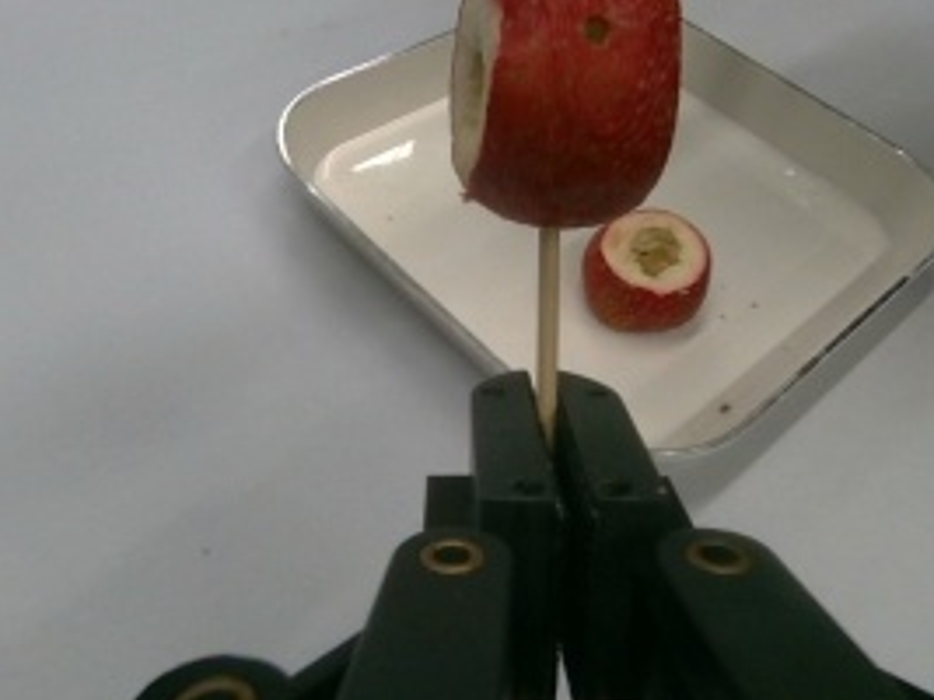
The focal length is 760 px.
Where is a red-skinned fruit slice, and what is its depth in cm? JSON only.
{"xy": [645, 260], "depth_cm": 18.8}
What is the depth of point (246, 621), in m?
0.147
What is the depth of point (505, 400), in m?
0.099
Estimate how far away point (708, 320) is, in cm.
19.9
